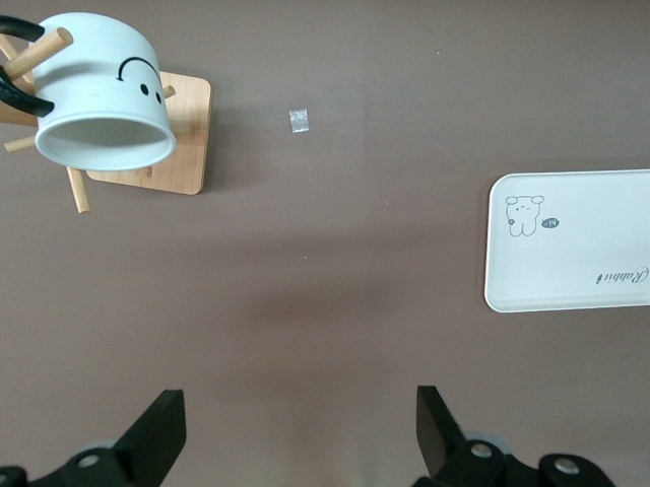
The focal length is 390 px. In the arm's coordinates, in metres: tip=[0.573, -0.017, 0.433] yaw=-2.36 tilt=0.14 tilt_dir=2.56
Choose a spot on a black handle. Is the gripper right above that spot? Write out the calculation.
Black handle: pixel (21, 98)
Going straight down, the gripper lands at: (312, 224)
Gap right in the picture ≈ -0.177 m
Gap up in the picture ≈ 0.137 m
Picture right, in the arm's axes = (cos(yaw), sin(yaw)) = (cos(-2.36), sin(-2.36)) = (-0.710, -0.704)
Picture up, in the arm's axes = (-sin(yaw), cos(yaw)) = (0.704, -0.710)
Move = gap right × picture right + gap up × picture up = -0.177 × (-0.710, -0.704) + 0.137 × (0.704, -0.710) = (0.222, 0.027) m
New position = tip + move = (0.573, -0.017) + (0.222, 0.027) = (0.795, 0.010) m
Length of the move = √(0.222² + 0.027²) = 0.224 m
Lined up (within 0.02 m)? 0.224 ≥ 0.02, so no
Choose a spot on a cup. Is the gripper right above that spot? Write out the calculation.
Cup: pixel (114, 141)
Going straight down, the gripper lands at: (312, 224)
Gap right in the picture ≈ -0.161 m
Gap up in the picture ≈ 0.115 m
Picture right, in the arm's axes = (cos(yaw), sin(yaw)) = (cos(-2.36), sin(-2.36)) = (-0.710, -0.704)
Picture up, in the arm's axes = (-sin(yaw), cos(yaw)) = (0.704, -0.710)
Move = gap right × picture right + gap up × picture up = -0.161 × (-0.710, -0.704) + 0.115 × (0.704, -0.710) = (0.195, 0.032) m
New position = tip + move = (0.573, -0.017) + (0.195, 0.032) = (0.768, 0.015) m
Length of the move = √(0.195² + 0.032²) = 0.198 m
Lined up (within 0.02 m)? 0.198 ≥ 0.02, so no
